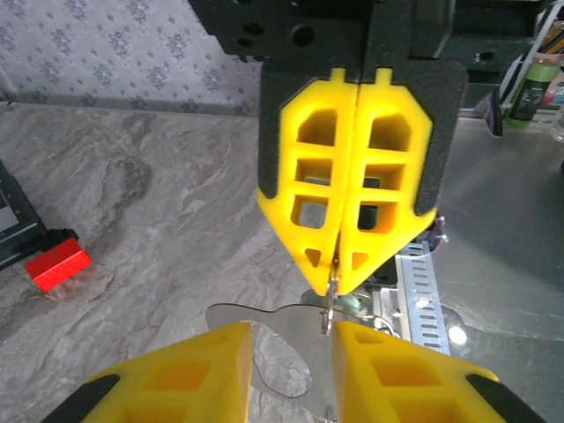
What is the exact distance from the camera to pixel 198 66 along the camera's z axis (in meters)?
0.678

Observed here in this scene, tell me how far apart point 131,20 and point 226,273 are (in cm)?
51.3

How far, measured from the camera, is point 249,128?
2.097ft

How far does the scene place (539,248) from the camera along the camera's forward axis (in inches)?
17.99

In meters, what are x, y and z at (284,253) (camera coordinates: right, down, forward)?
(-0.003, 0.054, 0.453)

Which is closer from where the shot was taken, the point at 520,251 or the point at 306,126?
the point at 306,126

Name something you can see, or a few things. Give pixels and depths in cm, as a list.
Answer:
- keys [331, 296]: 10.6 cm

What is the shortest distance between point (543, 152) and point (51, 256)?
2.518ft

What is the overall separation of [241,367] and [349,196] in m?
0.052

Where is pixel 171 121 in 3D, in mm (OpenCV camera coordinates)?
(-218, -172, 653)

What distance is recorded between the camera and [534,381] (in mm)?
350

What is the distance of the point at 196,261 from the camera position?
1.457 ft

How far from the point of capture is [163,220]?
48.8 cm

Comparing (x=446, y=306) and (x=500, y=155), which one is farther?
(x=500, y=155)

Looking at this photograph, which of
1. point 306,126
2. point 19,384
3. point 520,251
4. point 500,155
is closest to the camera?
point 306,126

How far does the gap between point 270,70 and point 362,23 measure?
2.6cm

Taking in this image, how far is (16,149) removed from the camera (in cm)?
59.4

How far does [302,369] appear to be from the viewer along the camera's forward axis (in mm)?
355
